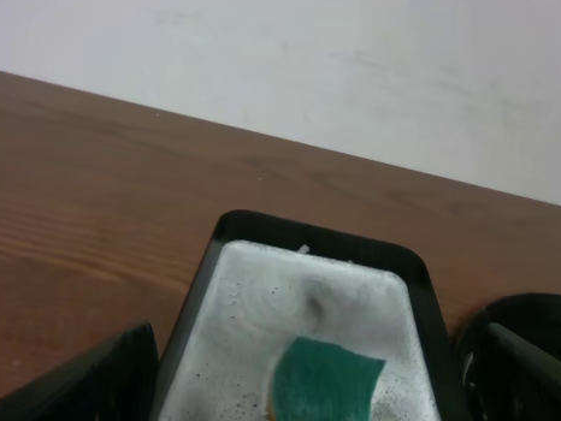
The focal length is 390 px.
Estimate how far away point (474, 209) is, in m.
0.57
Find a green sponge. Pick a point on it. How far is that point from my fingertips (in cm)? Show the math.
Where the fingertips would meet: at (313, 343), depth ≈ 9.5 cm
Green sponge: at (326, 377), depth ≈ 23.5 cm
Forward = object depth − fingertip depth = 23.5 − 9.5 = 14.0 cm
Right of the fingertips ≈ 0.7 cm
Down from the fingertips ≈ 7.0 cm
Straight-line distance = √(forward² + right² + down²) = √(14.0² + 0.7² + 7.0²) = 15.7 cm
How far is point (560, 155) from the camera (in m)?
0.63
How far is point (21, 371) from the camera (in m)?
0.23
